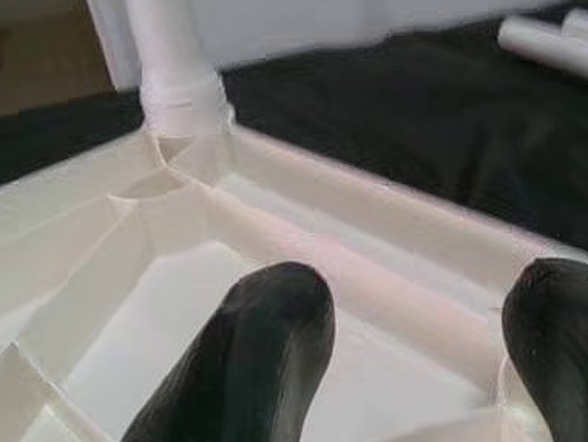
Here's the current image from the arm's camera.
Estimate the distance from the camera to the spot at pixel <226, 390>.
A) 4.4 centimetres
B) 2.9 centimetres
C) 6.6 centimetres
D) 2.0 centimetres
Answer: C) 6.6 centimetres
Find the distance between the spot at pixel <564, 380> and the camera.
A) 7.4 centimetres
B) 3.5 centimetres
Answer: A) 7.4 centimetres
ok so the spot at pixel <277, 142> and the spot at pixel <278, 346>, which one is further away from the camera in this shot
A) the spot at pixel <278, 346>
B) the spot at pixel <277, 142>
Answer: B) the spot at pixel <277, 142>
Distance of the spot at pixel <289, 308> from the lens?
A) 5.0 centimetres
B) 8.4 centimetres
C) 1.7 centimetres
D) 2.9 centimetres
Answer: B) 8.4 centimetres
